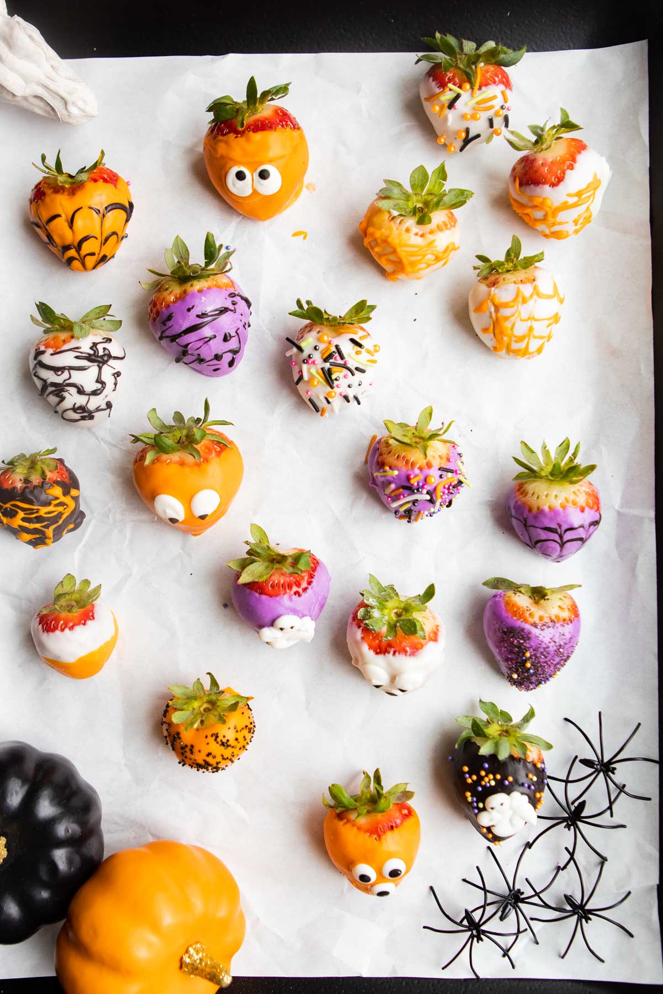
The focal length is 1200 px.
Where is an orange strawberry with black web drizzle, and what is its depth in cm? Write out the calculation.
Pixel: (80, 212)
Opposite edges: (56, 156), (104, 263)
Span in the image = sqrt((104 - 56)^2 + (263 - 156)^2) = 117 px
True span: about 4.9 cm
Distance from the camera = focal length * true span / span in the image = 1200 * 4.9 / 117 = 50.3 cm
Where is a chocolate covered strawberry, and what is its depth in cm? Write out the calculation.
Pixel: (499, 771)
Opposite edges: (493, 704), (504, 838)
Span in the image = sqrt((504 - 493)^2 + (838 - 704)^2) = 134 px
True span: about 5.5 cm
Distance from the camera = focal length * true span / span in the image = 1200 * 5.5 / 134 = 49.3 cm
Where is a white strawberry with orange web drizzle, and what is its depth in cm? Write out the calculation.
Pixel: (557, 179)
Opposite edges: (547, 121), (564, 238)
Span in the image = sqrt((564 - 547)^2 + (238 - 121)^2) = 118 px
True span: about 4.9 cm
Distance from the camera = focal length * true span / span in the image = 1200 * 4.9 / 118 = 49.8 cm
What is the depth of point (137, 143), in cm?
51.7
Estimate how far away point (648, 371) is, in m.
0.515
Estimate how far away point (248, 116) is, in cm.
49.6
